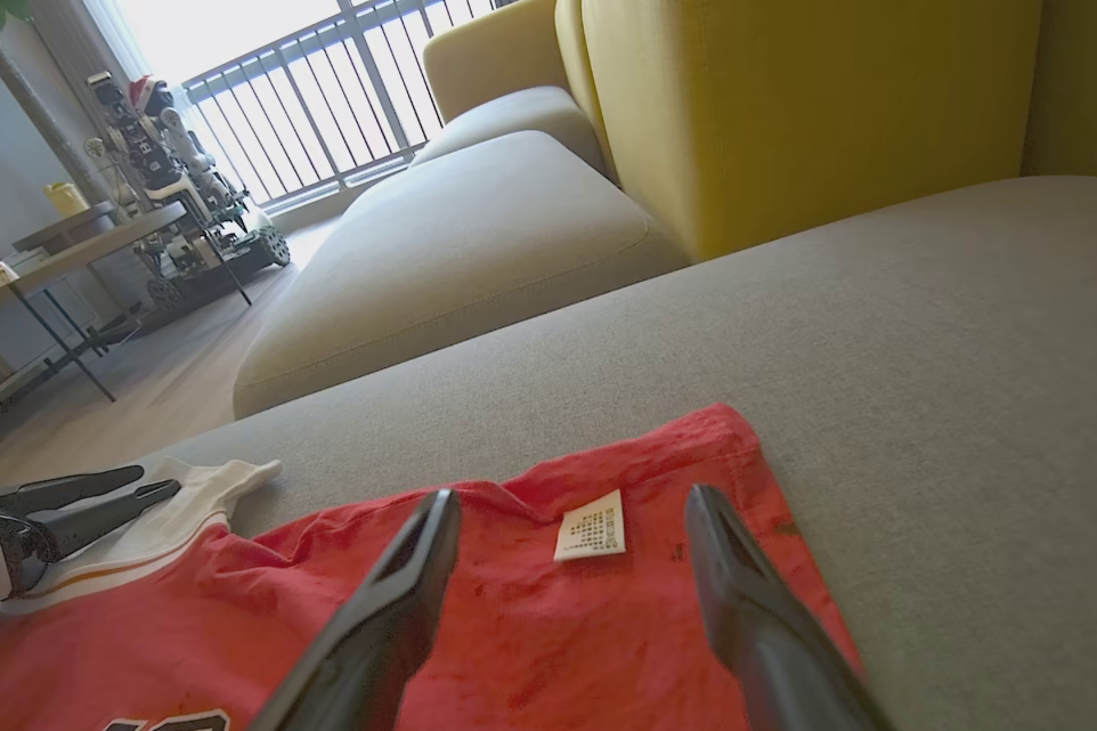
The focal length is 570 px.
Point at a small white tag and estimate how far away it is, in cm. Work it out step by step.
Pixel: (590, 537)
Edges: (560, 529), (621, 521)
Size in the image = sqrt((621 - 560)**2 + (529 - 521)**2) = 62 px
Physical size ~ 2.3 cm
Depth = focal length * physical size / size in the image = 570 * 2.3 / 62 = 21.1 cm
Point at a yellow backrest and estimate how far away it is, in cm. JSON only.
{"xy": [803, 112], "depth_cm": 49.2}
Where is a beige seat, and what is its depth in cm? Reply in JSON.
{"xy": [498, 235], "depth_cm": 68.5}
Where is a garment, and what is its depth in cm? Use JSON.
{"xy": [569, 720], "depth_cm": 16.2}
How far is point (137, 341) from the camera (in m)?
2.531
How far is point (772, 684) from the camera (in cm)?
7.2
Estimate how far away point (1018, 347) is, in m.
0.238
